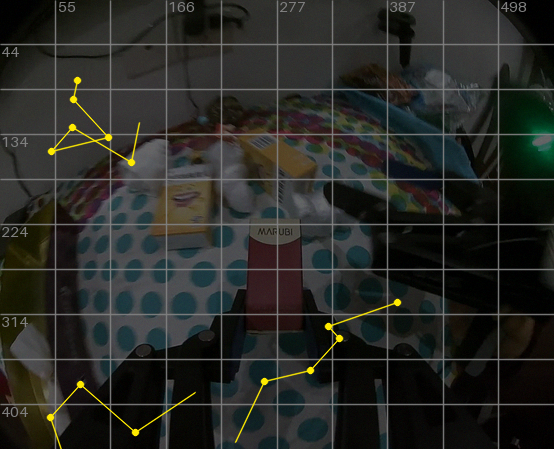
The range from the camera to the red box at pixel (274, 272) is 10.6 centimeters.
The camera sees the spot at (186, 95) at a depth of 27.4 centimeters.
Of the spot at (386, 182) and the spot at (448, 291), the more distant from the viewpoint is the spot at (386, 182).
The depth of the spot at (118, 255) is 18.3 centimeters.
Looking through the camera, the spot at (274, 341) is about 15.3 centimeters away.
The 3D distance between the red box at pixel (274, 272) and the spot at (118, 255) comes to 18.4 centimeters.
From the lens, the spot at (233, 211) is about 21.4 centimeters away.
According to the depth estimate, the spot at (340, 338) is 7.2 centimeters from the camera.
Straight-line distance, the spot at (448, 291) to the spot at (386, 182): 21.4 centimeters.
